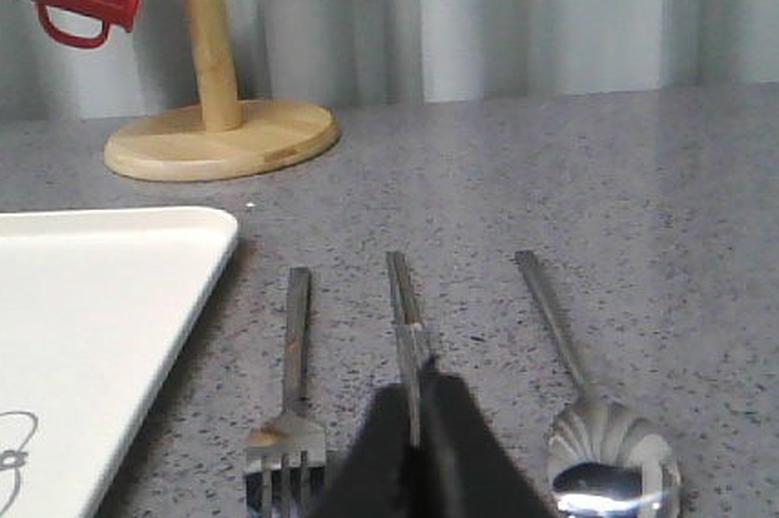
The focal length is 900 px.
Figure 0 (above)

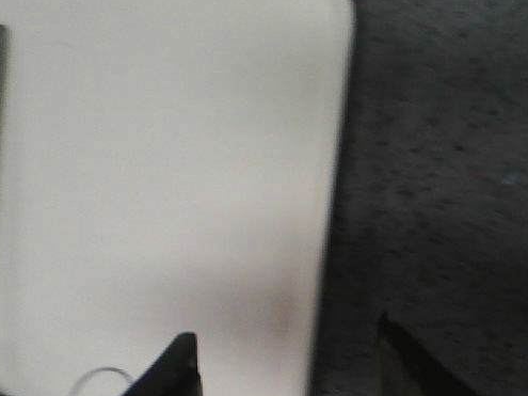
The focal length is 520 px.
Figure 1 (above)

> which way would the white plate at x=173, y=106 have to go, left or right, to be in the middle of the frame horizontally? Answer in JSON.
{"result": "right"}
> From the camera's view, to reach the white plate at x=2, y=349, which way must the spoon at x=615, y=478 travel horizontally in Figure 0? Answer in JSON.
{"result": "left"}
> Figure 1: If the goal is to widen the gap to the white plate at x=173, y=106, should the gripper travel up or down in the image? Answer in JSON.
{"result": "down"}
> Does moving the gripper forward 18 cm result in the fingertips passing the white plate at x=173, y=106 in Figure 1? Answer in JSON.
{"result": true}
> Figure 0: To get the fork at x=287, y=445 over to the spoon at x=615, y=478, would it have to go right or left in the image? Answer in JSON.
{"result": "right"}
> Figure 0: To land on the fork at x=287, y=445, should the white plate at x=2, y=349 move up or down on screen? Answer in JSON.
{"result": "down"}
